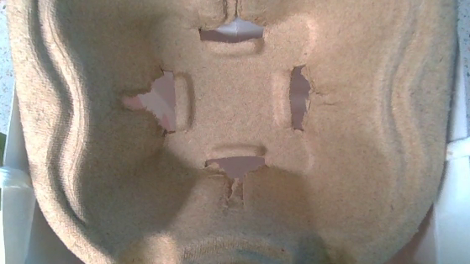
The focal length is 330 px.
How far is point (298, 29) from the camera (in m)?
0.104
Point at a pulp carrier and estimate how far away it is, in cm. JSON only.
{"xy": [235, 100], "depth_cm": 11.7}
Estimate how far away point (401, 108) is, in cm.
7.9
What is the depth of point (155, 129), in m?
0.110
